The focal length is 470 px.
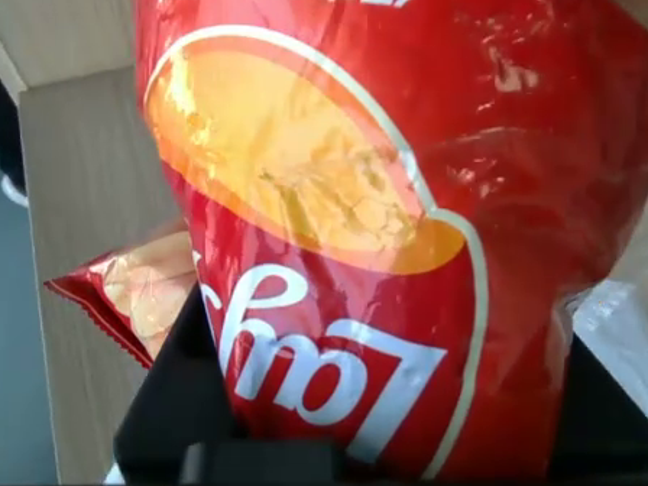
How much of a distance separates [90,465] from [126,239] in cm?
17.9

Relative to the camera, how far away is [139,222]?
41.5cm

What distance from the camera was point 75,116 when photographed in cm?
47.2

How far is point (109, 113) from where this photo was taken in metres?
0.476

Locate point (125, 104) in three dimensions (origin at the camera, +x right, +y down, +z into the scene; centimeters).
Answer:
(-20.7, -14.4, 48.2)

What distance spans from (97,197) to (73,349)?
14.3cm

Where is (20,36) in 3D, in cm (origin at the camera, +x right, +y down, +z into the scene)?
(-29.6, -20.1, 44.5)

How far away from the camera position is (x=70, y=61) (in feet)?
1.583

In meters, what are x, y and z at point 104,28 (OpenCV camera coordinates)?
(-0.223, -0.219, 0.467)

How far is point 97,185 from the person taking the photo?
16.98 inches

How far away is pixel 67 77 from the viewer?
1.629ft

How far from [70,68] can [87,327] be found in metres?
0.294

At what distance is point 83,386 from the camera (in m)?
0.340

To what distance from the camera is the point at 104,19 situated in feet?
1.513

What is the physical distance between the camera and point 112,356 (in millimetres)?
352

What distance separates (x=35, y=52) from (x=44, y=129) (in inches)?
3.12
